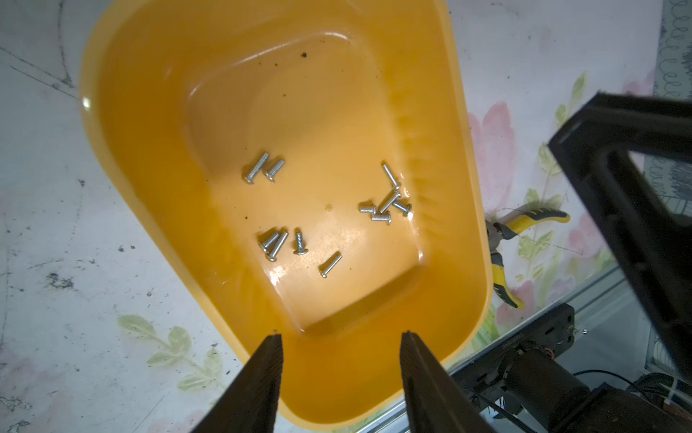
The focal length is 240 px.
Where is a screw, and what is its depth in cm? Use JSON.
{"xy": [251, 175], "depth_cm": 16.4}
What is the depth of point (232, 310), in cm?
13.4
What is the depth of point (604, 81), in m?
0.249
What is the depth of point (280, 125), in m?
0.166
